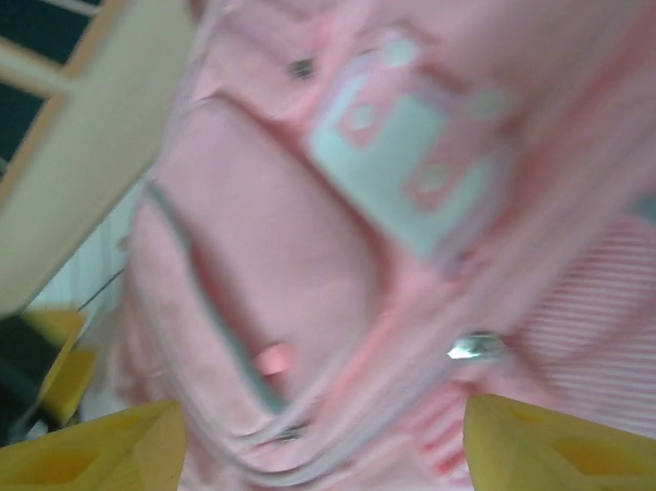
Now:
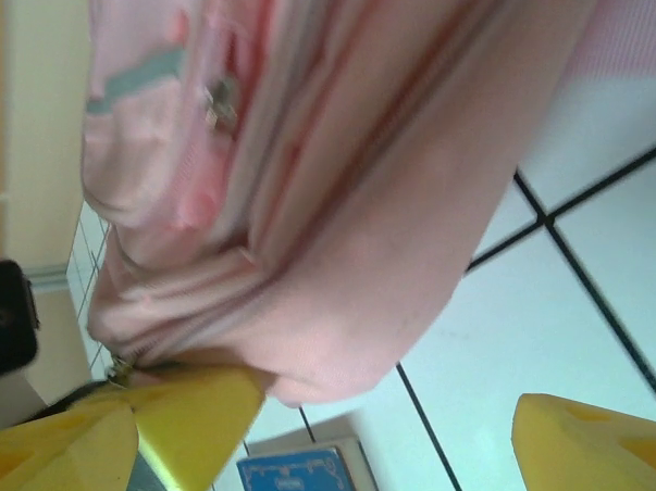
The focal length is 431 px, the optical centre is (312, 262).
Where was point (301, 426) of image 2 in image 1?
out of view
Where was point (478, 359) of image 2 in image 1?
out of view
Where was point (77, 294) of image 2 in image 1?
hidden
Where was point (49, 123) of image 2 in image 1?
[58, 195]
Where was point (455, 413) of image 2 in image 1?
out of view
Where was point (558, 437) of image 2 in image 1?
on the gripper
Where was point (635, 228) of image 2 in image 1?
out of view
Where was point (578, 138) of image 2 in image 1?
hidden
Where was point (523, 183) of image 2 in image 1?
hidden
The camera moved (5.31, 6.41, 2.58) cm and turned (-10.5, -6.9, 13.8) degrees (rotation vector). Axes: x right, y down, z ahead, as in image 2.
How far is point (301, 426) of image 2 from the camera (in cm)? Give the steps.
Match in image 1: out of view, so can't triangulate
Depth ~ 29.3 cm
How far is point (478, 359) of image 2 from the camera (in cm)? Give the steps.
Match in image 1: out of view, so can't triangulate
Depth ~ 18.6 cm
